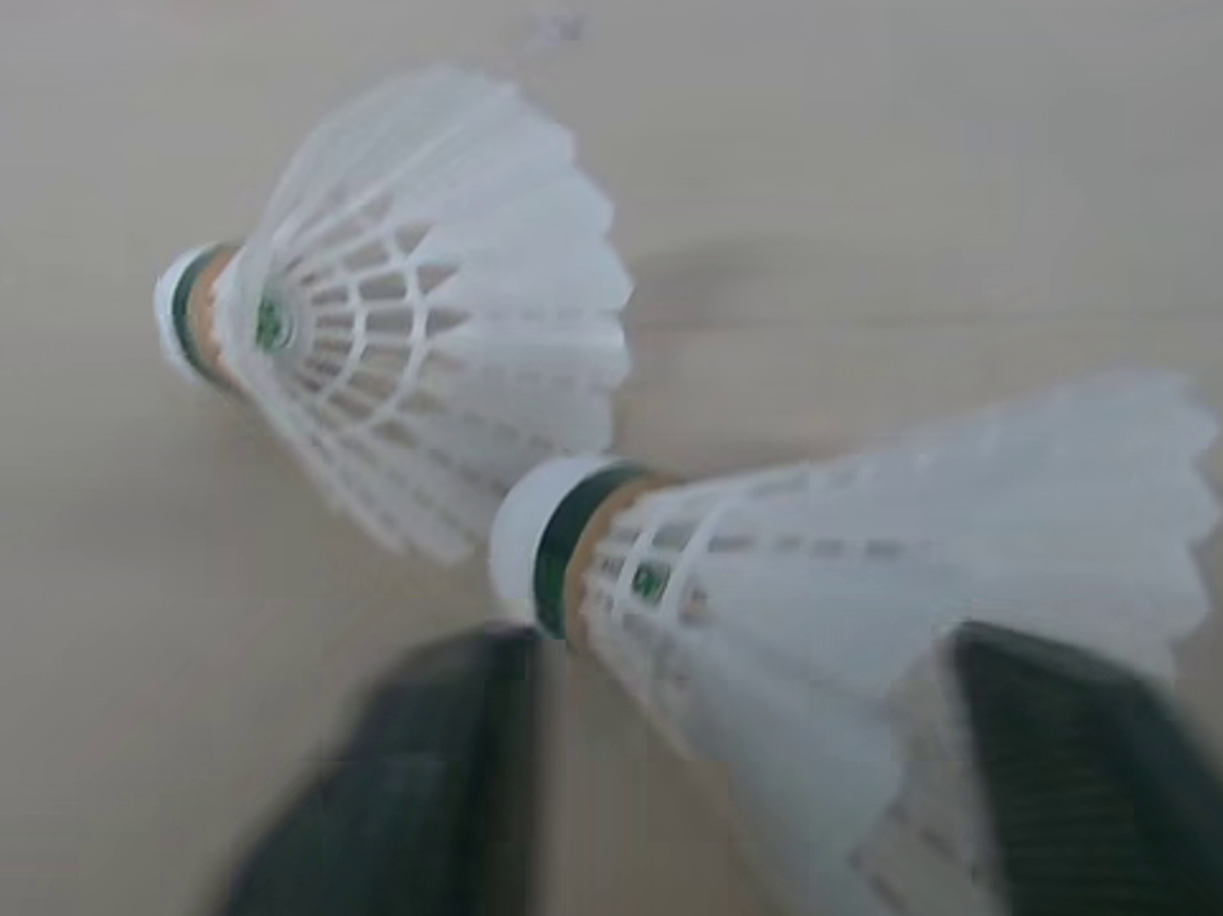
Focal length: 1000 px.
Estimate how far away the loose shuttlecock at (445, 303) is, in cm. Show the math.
Physical size ≈ 6.4 cm
Endpoints: (289, 448), (585, 174)
Size in pixels = sqrt((585 - 289)^2 + (448 - 174)^2) = 403 px
Depth = focal length * physical size / size in pixels = 1000 * 6.4 / 403 = 15.9 cm
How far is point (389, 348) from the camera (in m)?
0.159
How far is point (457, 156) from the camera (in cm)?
15.8
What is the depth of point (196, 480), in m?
0.160
